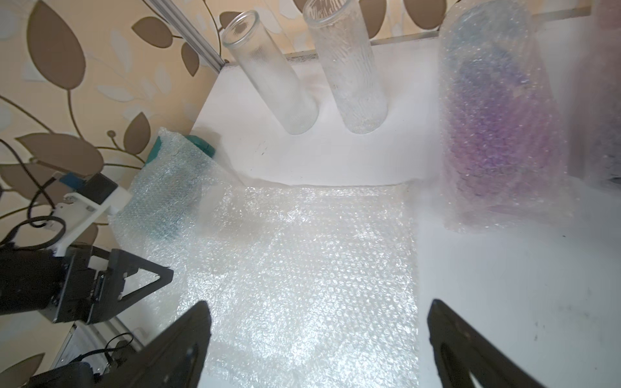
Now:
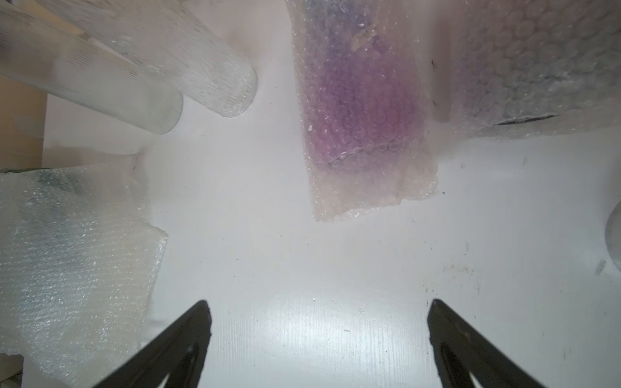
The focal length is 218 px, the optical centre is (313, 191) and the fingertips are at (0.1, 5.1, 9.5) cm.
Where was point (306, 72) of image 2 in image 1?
[466, 106]
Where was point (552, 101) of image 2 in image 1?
out of view
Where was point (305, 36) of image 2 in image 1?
[466, 83]
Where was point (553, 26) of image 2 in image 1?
out of view
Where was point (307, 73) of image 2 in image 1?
[467, 106]
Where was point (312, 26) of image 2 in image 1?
[477, 76]
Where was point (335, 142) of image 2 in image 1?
[492, 155]
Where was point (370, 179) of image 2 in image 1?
[513, 190]
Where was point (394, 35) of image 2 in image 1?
[547, 93]
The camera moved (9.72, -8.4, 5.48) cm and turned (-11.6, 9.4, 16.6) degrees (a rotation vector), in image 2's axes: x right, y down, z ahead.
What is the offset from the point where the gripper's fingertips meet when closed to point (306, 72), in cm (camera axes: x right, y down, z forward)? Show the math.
Same point in image 1: (466, 106)
Lens distortion: small
With the camera's turn undone = (466, 106) rotated by (11.6, -9.4, -16.6) degrees = (396, 23)
Disparity in x = 396 - 306 = 90 px
Pixels from centre = 396 - 313 = 83 px
Depth = (focal length · move right - pixels from centre · move ahead) / disparity = (218 · 9.72 - 83 · 5.48) / 90 = (2118.96 - 454.84) / 90 = 1664.12 / 90 = 18.5 cm
Right of the camera ≈ -0.6 cm
Down from the camera ≈ -9.4 cm
From the fingertips = (right, down, depth) - fingertips = (-0.6, -9.4, 18.5) - (0.1, 5.1, 9.5) = (-0.7, -14.5, 9.0) cm
If I closed now, would that point be between the fingertips? no
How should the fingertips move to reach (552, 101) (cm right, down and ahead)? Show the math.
Same point in image 1: out of view, so can't triangulate
Depth ≈ 13.3 cm
Right of the camera ≈ 14.7 cm
Down from the camera ≈ -5.1 cm
From the fingertips = (right, down, depth) - fingertips = (14.7, -5.1, 13.3) - (0.1, 5.1, 9.5) = (14.6, -10.2, 3.8) cm
If I closed now, would that point be between the fingertips? no
